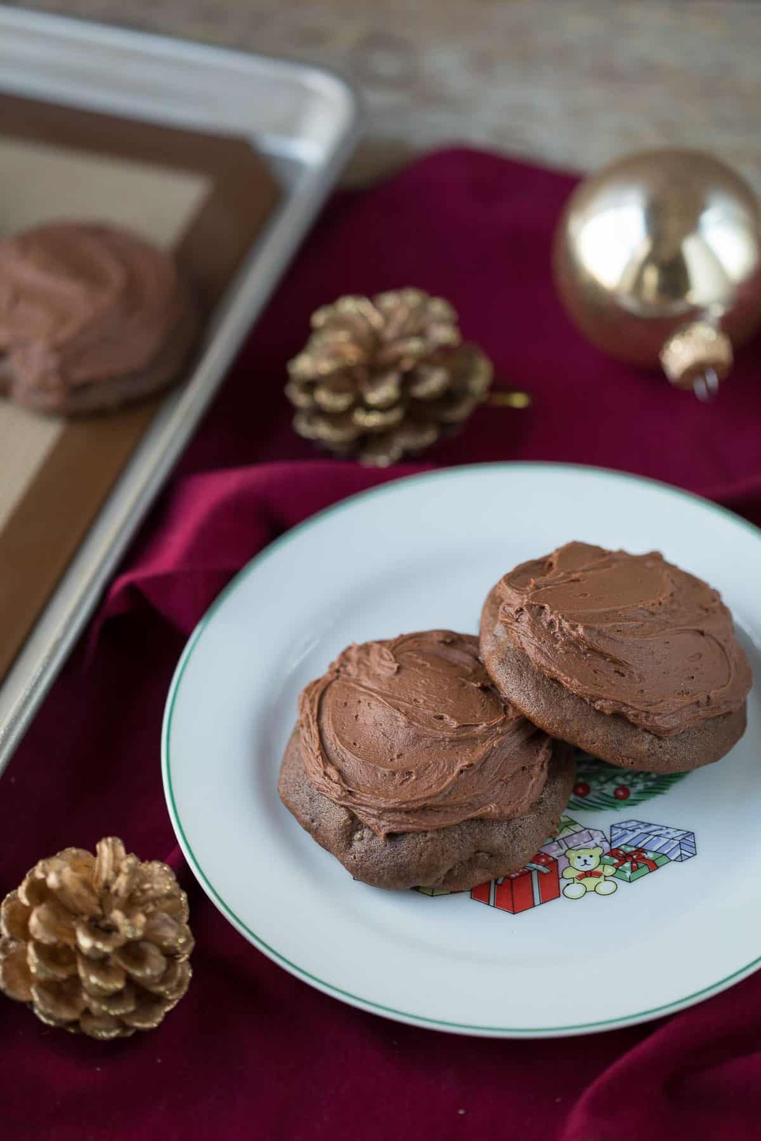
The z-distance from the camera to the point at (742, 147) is 28 inches.
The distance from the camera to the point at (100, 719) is 19 inches.
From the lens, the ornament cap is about 21 inches away.
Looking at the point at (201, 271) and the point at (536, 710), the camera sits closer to the point at (536, 710).
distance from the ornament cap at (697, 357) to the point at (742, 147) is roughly 9 inches
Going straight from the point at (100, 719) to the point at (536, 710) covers 5 inches.
